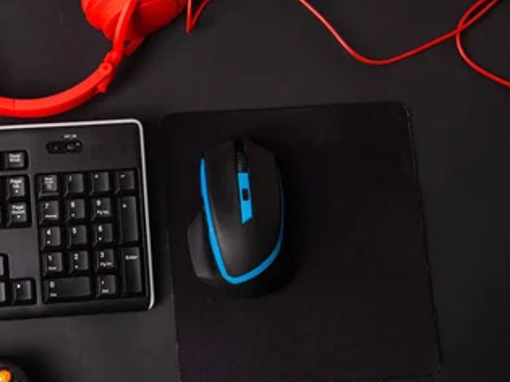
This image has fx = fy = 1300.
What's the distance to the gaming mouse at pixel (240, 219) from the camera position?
~35.5 inches
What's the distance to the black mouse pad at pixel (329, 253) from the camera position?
~37.8 inches
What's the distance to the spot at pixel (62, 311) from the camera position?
~36.8 inches
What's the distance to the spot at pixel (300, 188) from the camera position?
~38.2 inches
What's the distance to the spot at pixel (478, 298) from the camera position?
~38.2 inches
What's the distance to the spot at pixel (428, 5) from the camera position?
~39.9 inches
